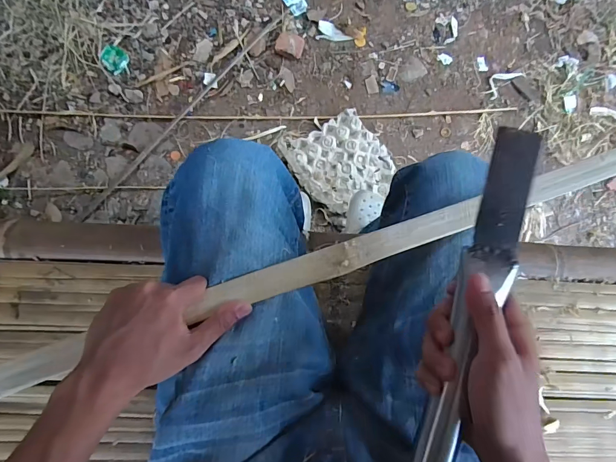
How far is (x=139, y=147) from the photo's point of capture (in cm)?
109.8

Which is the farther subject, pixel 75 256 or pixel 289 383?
pixel 75 256

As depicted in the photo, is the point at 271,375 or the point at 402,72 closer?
the point at 271,375

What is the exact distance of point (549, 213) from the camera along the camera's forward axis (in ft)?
3.769

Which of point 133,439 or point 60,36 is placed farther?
point 60,36

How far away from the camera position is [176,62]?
1.172 metres

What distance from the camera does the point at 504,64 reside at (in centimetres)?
122.3

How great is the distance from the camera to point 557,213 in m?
1.151

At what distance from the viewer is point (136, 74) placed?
3.788 feet

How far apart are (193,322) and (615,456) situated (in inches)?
21.11

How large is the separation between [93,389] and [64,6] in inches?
51.30

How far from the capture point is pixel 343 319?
463mm

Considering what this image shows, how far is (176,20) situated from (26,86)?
0.476 metres

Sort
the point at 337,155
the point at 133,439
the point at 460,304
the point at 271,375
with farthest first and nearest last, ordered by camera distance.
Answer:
the point at 337,155, the point at 133,439, the point at 271,375, the point at 460,304

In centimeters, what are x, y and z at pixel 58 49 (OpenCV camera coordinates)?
(-73.9, -53.7, 114.8)

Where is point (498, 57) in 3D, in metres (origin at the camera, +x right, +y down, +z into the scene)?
(0.633, -0.576, 1.228)

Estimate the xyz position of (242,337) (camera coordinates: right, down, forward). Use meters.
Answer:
(-0.059, 0.096, 0.342)

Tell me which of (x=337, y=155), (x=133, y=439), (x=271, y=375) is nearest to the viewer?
(x=271, y=375)

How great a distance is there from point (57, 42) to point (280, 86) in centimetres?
67.1

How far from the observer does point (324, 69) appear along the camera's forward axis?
1.191 m

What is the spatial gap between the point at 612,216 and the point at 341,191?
2.837ft

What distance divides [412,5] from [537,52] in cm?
44.6

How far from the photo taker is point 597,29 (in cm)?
121.6
